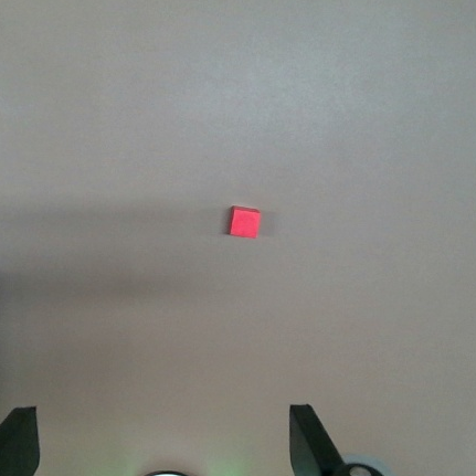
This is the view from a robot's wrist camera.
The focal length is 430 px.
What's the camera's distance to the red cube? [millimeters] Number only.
575
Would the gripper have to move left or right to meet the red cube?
right
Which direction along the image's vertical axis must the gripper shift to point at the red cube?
up
